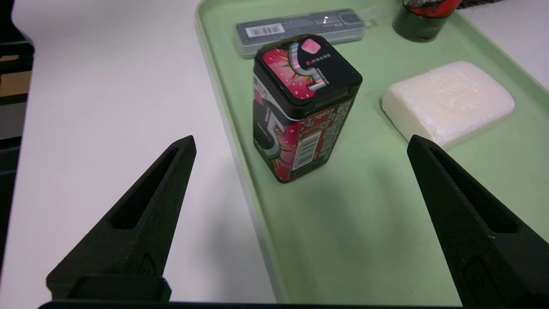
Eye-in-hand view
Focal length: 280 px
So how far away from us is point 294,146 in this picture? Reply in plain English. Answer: Maybe 148 mm.
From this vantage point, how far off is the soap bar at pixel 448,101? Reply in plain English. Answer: Close to 210 mm.
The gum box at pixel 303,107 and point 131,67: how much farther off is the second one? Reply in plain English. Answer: Looks like 111 mm.
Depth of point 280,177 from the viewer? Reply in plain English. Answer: Maybe 183 mm.
